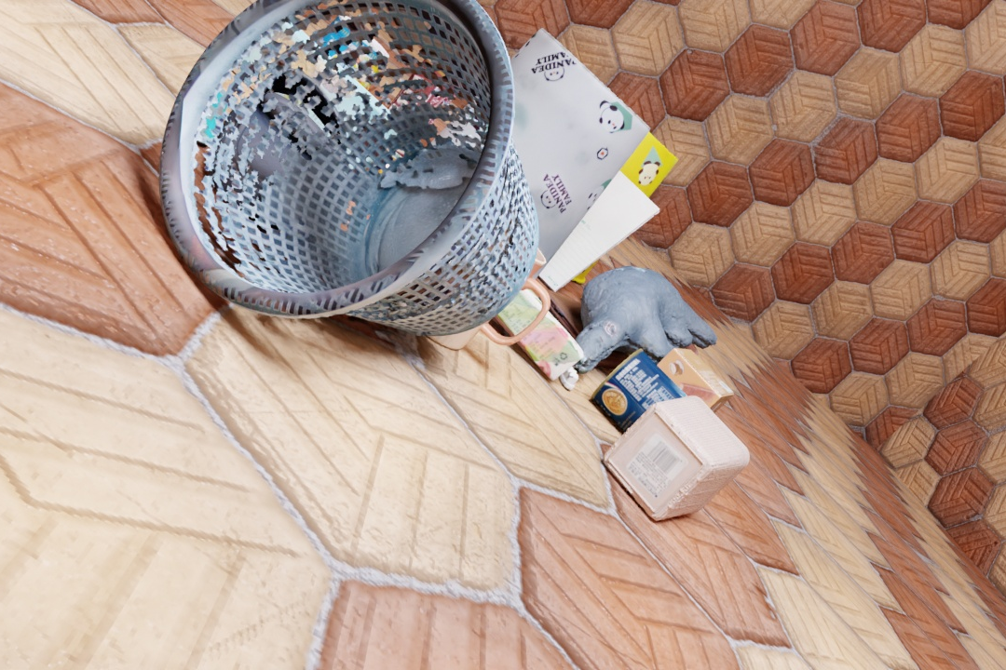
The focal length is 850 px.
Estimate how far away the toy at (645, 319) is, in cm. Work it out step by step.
Endpoints: (576, 337), (717, 337)
Physical size ≈ 17.3 cm
Apparent size = 717 - 576 = 141 px
Depth = focal length · physical size / apparent size = 850 · 17.3 / 141 = 104.3 cm
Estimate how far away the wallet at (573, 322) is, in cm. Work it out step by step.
Endpoints: (552, 292), (617, 365)
Physical size ≈ 12.3 cm
Apparent size = √((617 - 552)² + (365 - 292)²) = 98 px
Depth = focal length · physical size / apparent size = 850 · 12.3 / 98 = 106.7 cm
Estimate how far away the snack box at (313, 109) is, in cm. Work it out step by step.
Endpoints: (216, 111), (387, 111)
Physical size ≈ 18.0 cm
Apparent size = 387 - 216 = 171 px
Depth = focal length · physical size / apparent size = 850 · 18.0 / 171 = 89.5 cm
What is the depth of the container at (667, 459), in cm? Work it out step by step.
Endpoints: (632, 497), (719, 418)
Physical size ≈ 10.9 cm
Apparent size = √((719 - 632)² + (497 - 418)²) = 118 px
Depth = focal length · physical size / apparent size = 850 · 10.9 / 118 = 78.5 cm
